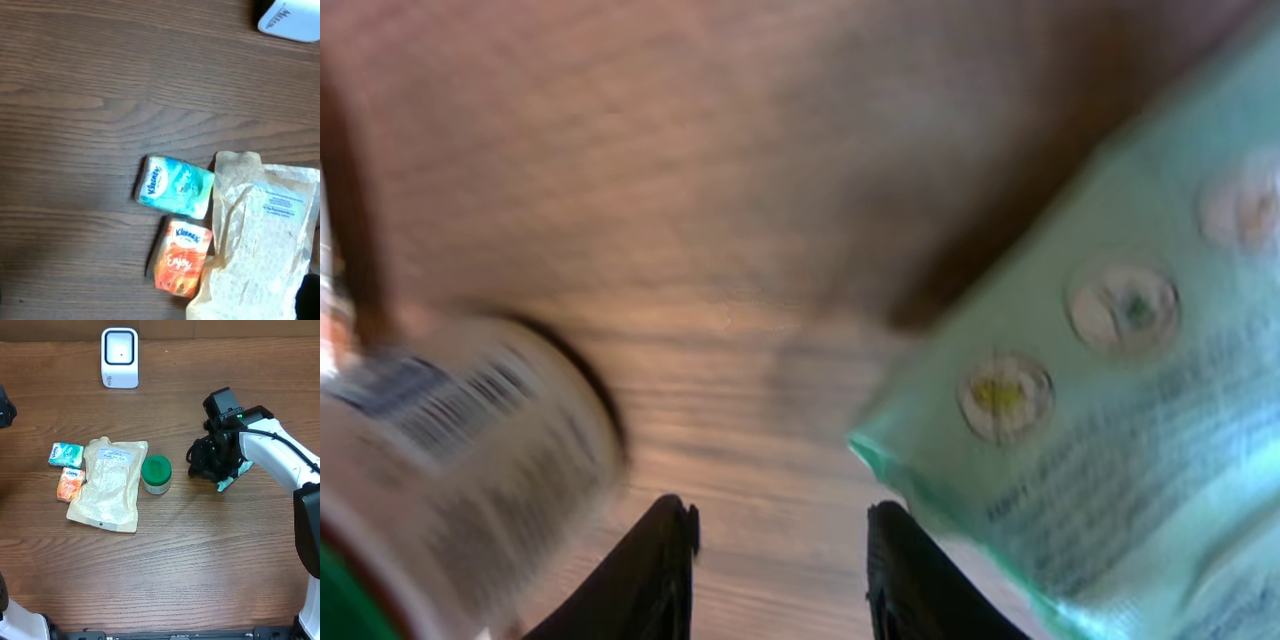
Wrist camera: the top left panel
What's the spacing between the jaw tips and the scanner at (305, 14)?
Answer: 36.3 centimeters.
